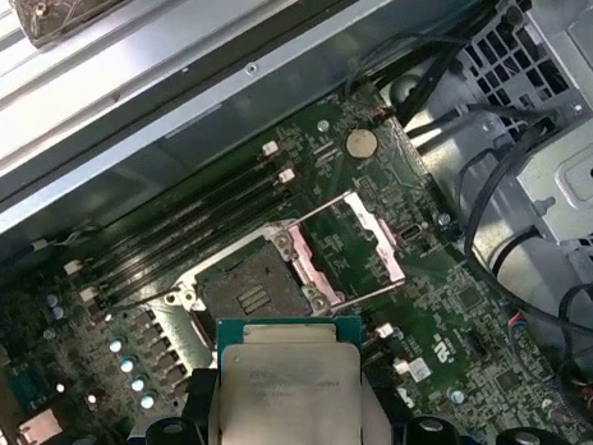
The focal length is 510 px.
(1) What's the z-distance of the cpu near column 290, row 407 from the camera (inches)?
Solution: 6.1 in
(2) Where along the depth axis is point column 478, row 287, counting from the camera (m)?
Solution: 0.343 m
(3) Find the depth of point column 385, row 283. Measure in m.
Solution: 0.339 m
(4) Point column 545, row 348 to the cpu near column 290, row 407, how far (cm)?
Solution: 26.2 cm
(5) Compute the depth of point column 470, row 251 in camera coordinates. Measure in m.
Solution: 0.324 m
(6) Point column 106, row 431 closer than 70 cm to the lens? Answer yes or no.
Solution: yes
